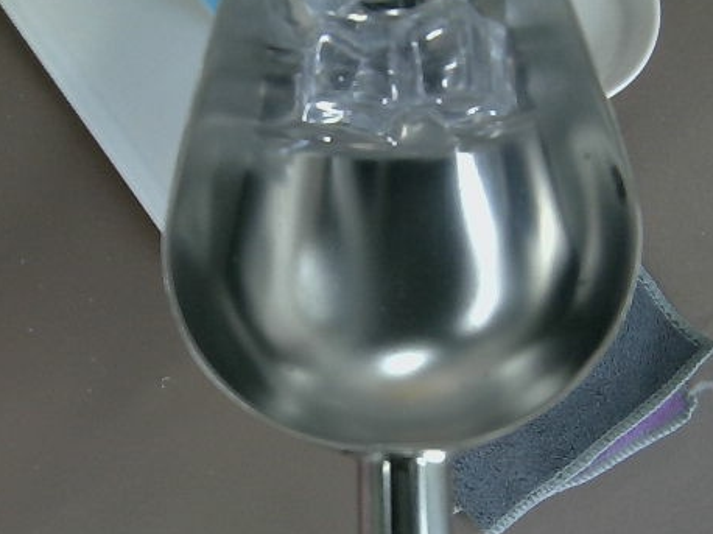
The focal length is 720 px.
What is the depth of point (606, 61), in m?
0.299
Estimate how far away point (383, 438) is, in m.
0.135
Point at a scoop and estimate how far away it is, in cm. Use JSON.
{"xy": [400, 268], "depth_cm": 14.1}
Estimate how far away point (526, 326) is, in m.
0.143
